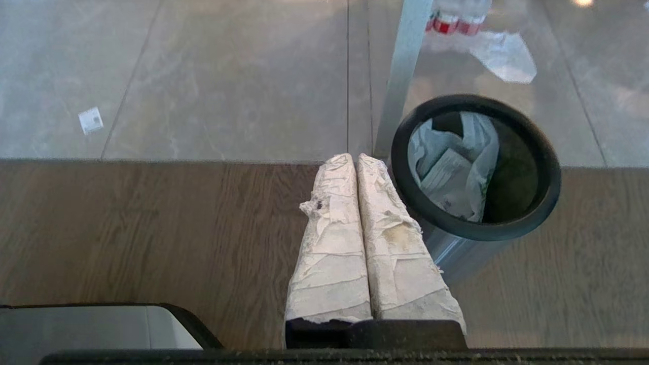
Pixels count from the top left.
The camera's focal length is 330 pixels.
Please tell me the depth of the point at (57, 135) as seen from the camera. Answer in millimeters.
Approximately 844 millimeters.

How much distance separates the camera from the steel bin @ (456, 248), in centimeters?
The camera is 41.5 centimeters from the steel bin @ (456, 248).

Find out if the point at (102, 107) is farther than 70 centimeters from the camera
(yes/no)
Yes

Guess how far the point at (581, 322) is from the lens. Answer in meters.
I'd say 0.647 meters.

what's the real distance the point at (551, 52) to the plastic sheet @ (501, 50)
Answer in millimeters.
roughly 146 millimeters

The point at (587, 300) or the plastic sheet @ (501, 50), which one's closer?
The point at (587, 300), I think.

